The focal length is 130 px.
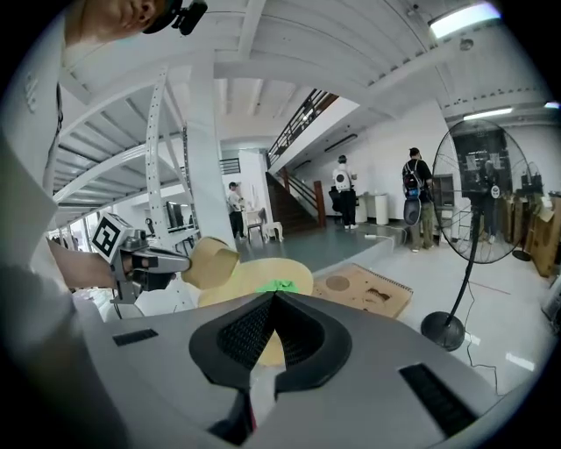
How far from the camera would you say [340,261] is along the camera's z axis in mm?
1544

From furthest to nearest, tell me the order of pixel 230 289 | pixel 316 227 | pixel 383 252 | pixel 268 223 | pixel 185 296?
pixel 316 227, pixel 268 223, pixel 383 252, pixel 230 289, pixel 185 296

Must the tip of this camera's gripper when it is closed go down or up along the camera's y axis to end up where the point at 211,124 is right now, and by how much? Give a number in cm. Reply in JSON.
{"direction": "up", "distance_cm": 82.9}

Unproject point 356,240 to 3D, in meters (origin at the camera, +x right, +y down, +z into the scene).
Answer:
(1.352, 0.276, 2.114)

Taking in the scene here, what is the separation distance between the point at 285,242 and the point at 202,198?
2078 millimetres

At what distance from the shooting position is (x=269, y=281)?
67.3 centimetres

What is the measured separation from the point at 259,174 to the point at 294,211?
1.62m

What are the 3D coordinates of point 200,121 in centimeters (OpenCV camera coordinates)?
(-61.0, -80.6, 79.0)

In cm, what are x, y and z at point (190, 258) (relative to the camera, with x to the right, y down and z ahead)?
(-17.4, 6.6, 23.1)

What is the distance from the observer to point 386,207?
8.470 feet

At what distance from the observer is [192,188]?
0.85m

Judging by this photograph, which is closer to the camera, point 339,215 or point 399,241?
point 399,241

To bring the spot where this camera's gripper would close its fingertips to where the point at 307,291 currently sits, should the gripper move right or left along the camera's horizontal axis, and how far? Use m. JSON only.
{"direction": "right", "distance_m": 0.132}

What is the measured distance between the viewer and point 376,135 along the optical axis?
251.4cm

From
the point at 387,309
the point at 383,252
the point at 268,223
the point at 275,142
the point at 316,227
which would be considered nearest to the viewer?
the point at 387,309

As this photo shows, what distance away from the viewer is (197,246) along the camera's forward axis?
23.8 centimetres

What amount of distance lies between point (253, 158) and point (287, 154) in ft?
5.75

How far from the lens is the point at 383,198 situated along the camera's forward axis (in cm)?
255.0

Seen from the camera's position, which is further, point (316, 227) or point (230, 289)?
point (316, 227)

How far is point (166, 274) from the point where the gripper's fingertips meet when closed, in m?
0.25

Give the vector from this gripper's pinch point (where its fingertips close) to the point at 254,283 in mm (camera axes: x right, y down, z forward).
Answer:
(-122, 265, 570)

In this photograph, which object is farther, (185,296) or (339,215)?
(339,215)

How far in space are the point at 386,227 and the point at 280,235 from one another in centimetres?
237.5

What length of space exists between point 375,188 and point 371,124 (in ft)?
5.63

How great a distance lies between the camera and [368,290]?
1.08 meters

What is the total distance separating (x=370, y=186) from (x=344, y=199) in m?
1.13

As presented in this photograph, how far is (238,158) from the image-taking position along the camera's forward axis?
6.20 meters
